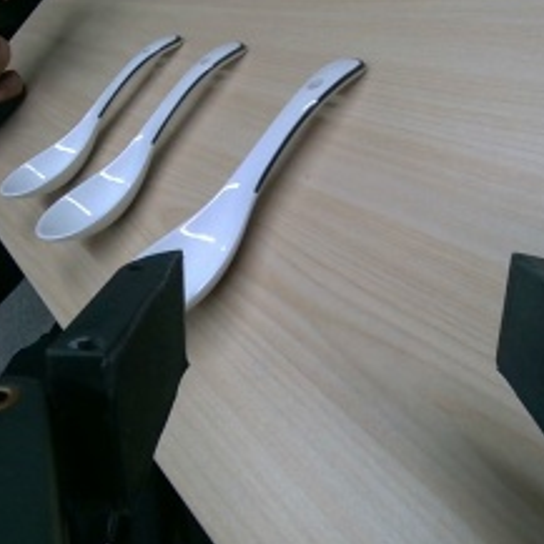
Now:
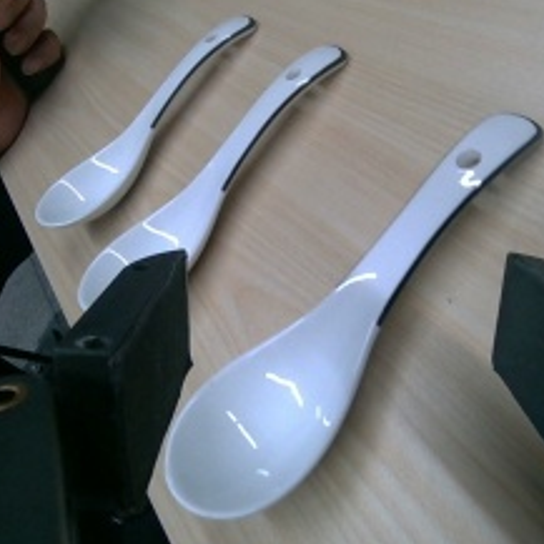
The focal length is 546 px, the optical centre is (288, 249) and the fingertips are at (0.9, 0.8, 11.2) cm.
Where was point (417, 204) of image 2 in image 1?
[278, 120]
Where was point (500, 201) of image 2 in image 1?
[339, 112]
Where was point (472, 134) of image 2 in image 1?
[319, 71]
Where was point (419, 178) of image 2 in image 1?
[283, 105]
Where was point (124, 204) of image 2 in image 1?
[77, 178]
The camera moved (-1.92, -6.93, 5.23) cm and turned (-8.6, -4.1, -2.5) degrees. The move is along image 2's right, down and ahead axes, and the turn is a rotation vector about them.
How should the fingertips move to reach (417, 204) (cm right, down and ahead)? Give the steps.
Match in image 1: (278, 120)
Lens distortion: small
Without the rotation = (278, 120) rotated by (8.6, 4.1, 2.5) degrees = (325, 30)
Shift in y = 30 - 204 = -174 px
Pixels from centre = 30 - 249 = -219 px
Depth = (focal length * move down - pixels from centre * move ahead) / shift = (546 * (-6.93) - (-219) * 5.23) / (-174) = (-3783.78 - (-1145.37)) / (-174) = -2638.41 / (-174) = 15.2 cm
Right of the camera = (x - centre x) * depth / focal length = (417 - 288) * 15.2 / 546 = 3.6 cm
Down from the camera = (y - centre y) * depth / focal length = (204 - 249) * 15.2 / 546 = -1.3 cm
From the fingertips = (right, down, depth) - fingertips = (3.6, -1.3, 15.2) - (0.9, 0.8, 11.2) = (2.7, -2.1, 4.0) cm
Would the fingertips close on that exact spot? no
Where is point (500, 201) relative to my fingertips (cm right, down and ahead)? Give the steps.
Match in image 1: (339, 112)
Lens distortion: small
Without the rotation = (339, 112) rotated by (8.6, 4.1, 2.5) degrees = (391, 22)
Shift in y = 22 - 201 = -179 px
Pixels from centre = 22 - 249 = -227 px
Depth = (focal length * move down - pixels from centre * move ahead) / shift = (546 * (-6.93) - (-227) * 5.23) / (-179) = (-3783.78 - (-1187.21)) / (-179) = -2596.57 / (-179) = 14.5 cm
Right of the camera = (x - centre x) * depth / focal length = (500 - 288) * 14.5 / 546 = 5.6 cm
Down from the camera = (y - centre y) * depth / focal length = (201 - 249) * 14.5 / 546 = -1.3 cm
From the fingertips = (right, down, depth) - fingertips = (5.6, -1.3, 14.5) - (0.9, 0.8, 11.2) = (4.7, -2.1, 3.3) cm
Would the fingertips close on that exact spot? no
